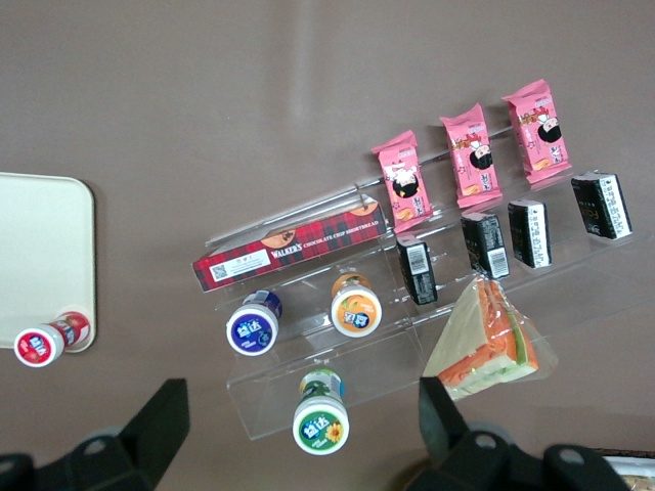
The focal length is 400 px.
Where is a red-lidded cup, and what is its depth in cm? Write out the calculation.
Position in the image: (42, 343)
Opposite edges: (46, 324), (59, 355)
Size in the image = √((59 - 46)² + (355 - 324)²) = 34 px
Physical size ≈ 4.6 cm
Distance from the camera = focal length · physical size / size in the image = 400 · 4.6 / 34 = 54.1 cm
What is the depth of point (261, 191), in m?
0.578
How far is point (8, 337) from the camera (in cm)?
60.3
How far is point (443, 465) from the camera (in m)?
0.087
